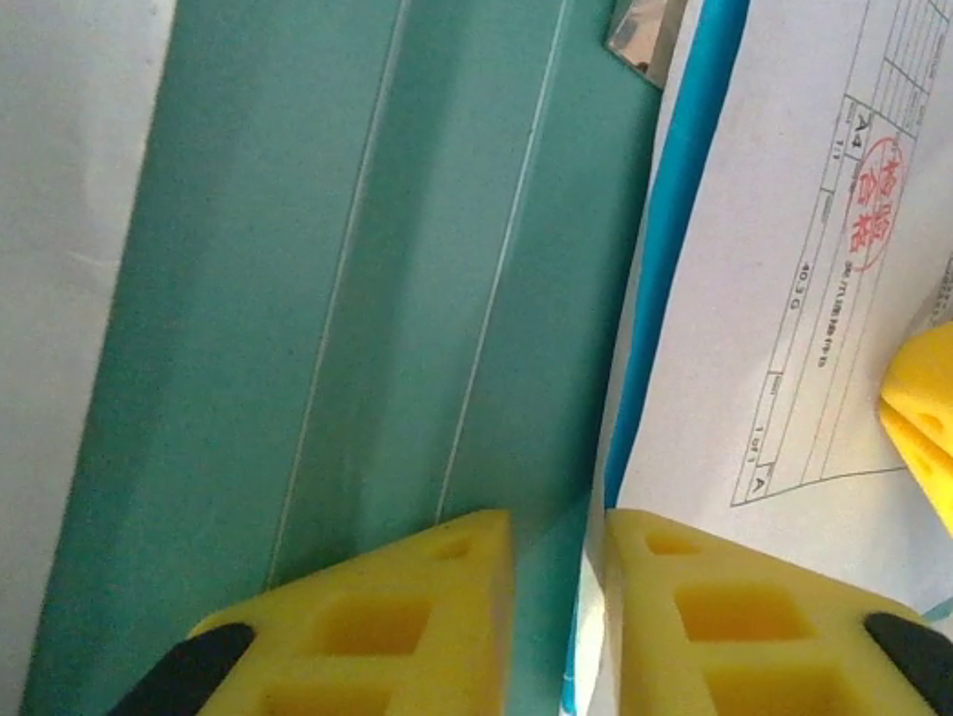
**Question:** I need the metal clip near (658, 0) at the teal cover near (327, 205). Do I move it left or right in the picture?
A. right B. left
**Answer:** B

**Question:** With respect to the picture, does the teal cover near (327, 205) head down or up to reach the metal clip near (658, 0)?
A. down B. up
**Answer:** B

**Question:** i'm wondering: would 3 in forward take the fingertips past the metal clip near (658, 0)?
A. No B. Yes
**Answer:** B

